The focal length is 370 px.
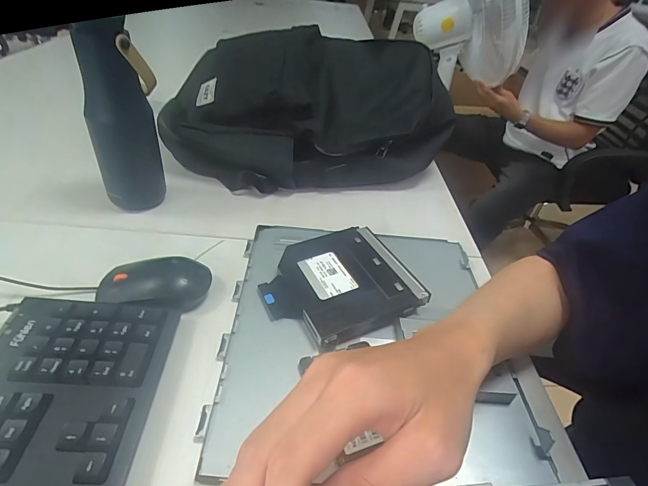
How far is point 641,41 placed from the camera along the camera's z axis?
1081 millimetres

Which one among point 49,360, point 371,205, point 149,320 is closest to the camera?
point 49,360

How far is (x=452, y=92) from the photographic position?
128.4 cm

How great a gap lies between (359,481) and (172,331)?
9.06 inches

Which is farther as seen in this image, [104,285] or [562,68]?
[562,68]

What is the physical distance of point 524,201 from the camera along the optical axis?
1296 mm

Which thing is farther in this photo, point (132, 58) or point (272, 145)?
point (272, 145)

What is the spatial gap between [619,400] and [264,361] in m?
0.299

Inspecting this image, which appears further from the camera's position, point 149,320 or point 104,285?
point 104,285

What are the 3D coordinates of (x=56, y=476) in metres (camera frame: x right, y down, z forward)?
(-0.169, 0.147, 0.235)

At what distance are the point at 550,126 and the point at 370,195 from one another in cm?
98.1

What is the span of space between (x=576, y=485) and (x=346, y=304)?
21.8cm

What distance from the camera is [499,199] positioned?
123.7 centimetres

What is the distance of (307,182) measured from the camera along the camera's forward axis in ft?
1.825

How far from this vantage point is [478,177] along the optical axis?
61.79 inches

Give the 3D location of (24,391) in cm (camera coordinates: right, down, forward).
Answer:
(-21.5, 10.7, 26.8)

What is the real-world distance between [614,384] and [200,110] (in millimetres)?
560

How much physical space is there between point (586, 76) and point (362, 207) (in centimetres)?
106.4

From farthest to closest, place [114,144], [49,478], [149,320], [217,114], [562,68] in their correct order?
1. [562,68]
2. [217,114]
3. [114,144]
4. [149,320]
5. [49,478]

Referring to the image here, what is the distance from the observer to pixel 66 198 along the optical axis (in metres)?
0.477

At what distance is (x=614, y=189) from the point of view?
141.9 centimetres

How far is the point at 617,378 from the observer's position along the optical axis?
30.5 cm

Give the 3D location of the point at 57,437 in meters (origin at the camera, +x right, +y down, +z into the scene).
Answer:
(-0.179, 0.131, 0.251)
